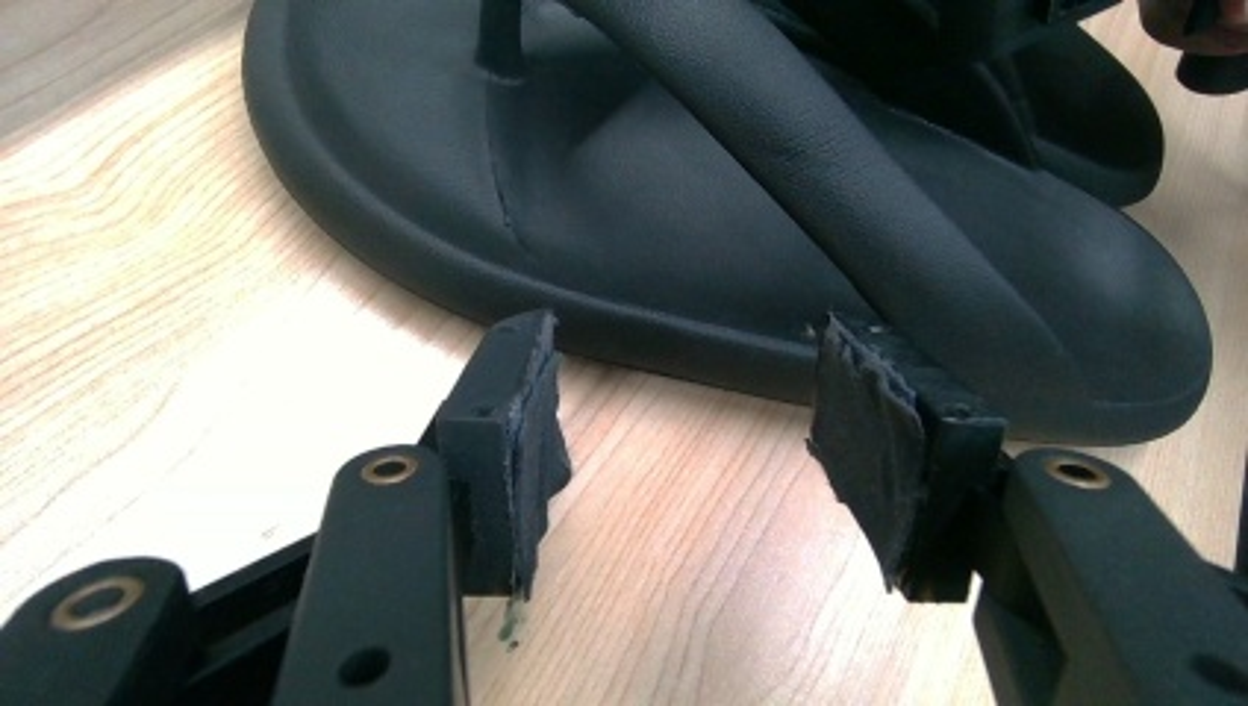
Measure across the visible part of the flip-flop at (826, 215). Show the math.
Real size ≈ 27.4 cm
Edges: (245, 83), (1195, 299)
Size in pixels = sqrt((1195 - 245)^2 + (299 - 83)^2) = 974 px
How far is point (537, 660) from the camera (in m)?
0.13
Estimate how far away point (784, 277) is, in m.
0.16
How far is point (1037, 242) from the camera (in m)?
0.19
